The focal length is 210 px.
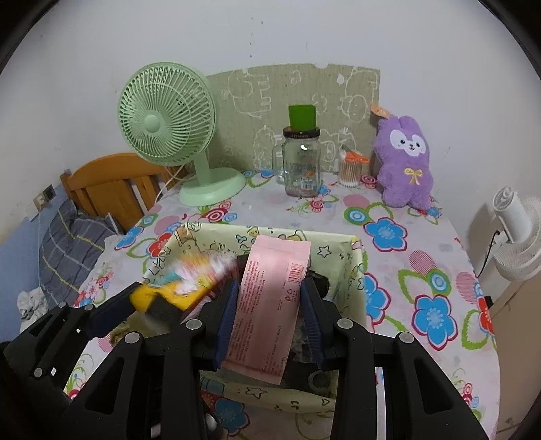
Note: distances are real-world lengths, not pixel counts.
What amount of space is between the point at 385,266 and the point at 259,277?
0.755 ft

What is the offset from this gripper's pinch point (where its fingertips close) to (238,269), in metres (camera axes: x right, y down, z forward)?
(-0.022, -0.011, 0.013)

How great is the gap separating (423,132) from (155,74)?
1.963 feet

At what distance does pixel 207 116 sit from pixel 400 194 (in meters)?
0.390

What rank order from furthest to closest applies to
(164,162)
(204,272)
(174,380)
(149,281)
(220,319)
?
(164,162) > (149,281) > (204,272) > (220,319) > (174,380)

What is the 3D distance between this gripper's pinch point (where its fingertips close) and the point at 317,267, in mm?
98

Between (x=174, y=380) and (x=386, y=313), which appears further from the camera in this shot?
(x=386, y=313)

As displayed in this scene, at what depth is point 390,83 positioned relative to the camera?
33.0 cm

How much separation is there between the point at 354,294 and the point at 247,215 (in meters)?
0.289

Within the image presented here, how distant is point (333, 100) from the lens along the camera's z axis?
40.0 centimetres

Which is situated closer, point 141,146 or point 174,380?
point 174,380

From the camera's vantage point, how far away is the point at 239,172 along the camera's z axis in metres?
0.559

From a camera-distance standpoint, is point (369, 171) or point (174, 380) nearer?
point (174, 380)

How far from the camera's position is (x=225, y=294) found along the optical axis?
0.332 feet

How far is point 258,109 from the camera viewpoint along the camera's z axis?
0.455 metres

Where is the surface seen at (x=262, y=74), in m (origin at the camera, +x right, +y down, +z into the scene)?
(-0.016, -0.373, 0.392)

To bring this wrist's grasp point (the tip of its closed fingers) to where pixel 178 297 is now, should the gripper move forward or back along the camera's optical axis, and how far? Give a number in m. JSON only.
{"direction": "back", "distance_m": 0.019}

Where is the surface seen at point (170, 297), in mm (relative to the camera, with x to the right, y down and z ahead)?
(-59, 39, 110)

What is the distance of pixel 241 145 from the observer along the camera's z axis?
0.529 meters

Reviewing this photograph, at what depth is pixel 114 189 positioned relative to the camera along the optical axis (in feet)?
2.275

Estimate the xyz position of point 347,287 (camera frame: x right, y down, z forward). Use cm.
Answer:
(6.8, 4.8, 16.8)

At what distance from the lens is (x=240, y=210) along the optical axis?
0.417 m

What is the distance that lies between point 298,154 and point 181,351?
1.218ft

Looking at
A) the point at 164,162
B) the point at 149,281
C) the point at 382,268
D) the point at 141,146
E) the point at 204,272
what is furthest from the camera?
the point at 164,162

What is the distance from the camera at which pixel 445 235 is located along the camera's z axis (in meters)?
0.296

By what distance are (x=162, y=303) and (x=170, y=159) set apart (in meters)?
0.337

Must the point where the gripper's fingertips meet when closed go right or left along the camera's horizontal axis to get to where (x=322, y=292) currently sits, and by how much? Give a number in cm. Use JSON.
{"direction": "right", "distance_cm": 4.3}
